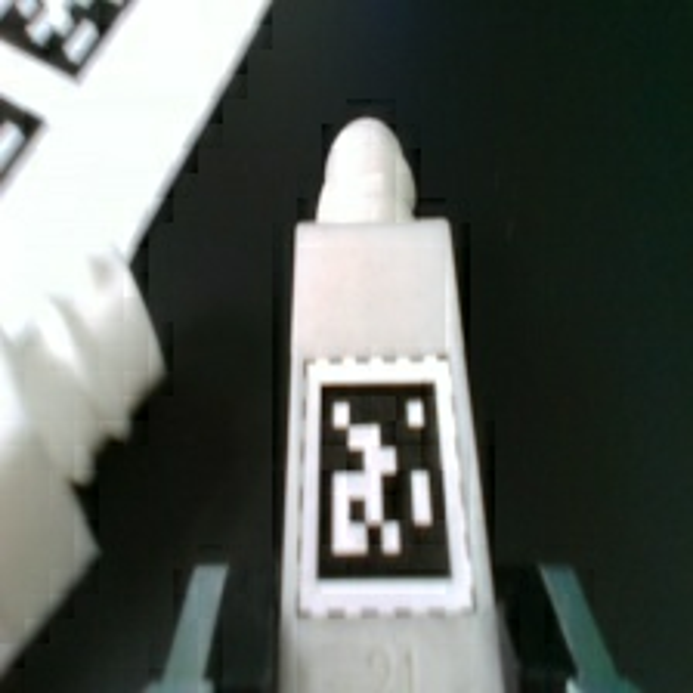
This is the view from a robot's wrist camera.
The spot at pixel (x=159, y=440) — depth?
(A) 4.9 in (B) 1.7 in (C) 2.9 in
(A)
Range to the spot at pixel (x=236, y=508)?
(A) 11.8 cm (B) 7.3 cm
(A)
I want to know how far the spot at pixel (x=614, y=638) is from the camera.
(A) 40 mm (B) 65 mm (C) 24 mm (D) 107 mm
(D)
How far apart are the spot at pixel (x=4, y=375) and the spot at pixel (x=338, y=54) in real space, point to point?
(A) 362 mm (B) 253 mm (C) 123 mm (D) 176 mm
(C)
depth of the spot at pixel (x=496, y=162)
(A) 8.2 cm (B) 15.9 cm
(B)
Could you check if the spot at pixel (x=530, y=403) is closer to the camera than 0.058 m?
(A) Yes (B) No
(B)
